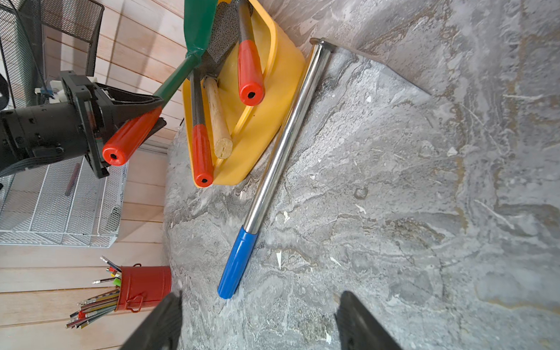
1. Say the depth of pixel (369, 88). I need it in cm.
25.1 centimeters
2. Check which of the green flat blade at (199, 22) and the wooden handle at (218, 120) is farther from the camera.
the green flat blade
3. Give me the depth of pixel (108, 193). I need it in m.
0.673 meters
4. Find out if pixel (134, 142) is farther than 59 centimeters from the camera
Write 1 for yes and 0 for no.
0
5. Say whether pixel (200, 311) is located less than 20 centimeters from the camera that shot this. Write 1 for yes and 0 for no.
0
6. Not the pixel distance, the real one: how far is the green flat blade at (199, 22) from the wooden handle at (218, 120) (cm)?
22.7 centimeters
